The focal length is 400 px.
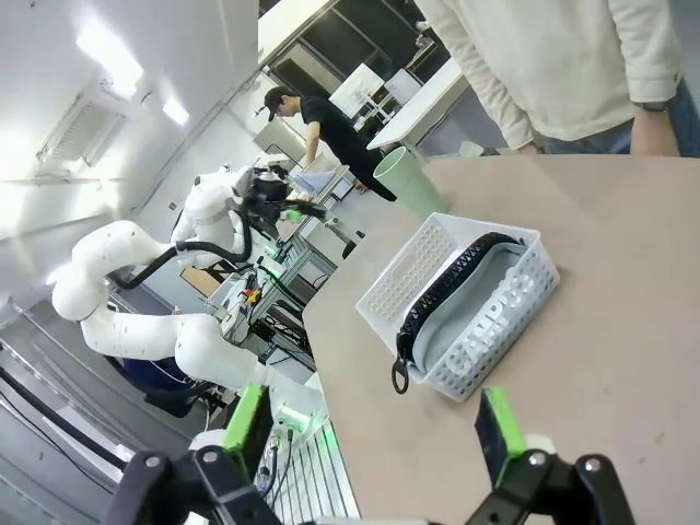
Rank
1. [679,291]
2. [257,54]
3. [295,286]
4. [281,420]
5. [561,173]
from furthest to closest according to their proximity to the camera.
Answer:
[257,54] → [295,286] → [281,420] → [561,173] → [679,291]

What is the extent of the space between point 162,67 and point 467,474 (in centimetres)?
357.7

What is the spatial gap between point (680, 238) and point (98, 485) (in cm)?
337.7

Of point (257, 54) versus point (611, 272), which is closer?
point (611, 272)

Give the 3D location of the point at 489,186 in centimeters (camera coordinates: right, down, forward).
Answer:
(26.9, -16.4, 72.9)

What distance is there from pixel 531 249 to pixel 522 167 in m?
0.35

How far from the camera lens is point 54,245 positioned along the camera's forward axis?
3.19 meters

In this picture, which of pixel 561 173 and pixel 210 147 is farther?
pixel 210 147

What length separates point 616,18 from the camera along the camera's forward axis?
347mm

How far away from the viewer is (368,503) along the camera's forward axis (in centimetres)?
43.4

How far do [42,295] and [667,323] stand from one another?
447.5cm

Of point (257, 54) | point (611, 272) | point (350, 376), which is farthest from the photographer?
point (257, 54)

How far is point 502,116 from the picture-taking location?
715 millimetres

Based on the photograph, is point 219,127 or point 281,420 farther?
point 219,127

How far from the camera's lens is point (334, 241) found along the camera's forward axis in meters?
3.29

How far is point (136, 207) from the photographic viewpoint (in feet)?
16.04

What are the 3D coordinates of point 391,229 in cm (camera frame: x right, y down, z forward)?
(10.1, -10.6, 100.3)

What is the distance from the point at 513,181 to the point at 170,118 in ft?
14.02

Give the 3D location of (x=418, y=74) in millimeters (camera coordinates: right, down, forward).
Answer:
(914, -2663, 4908)

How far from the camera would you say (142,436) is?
2.96 meters

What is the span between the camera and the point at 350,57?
17.692 feet

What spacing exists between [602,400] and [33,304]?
14.223ft

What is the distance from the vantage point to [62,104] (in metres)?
1.89
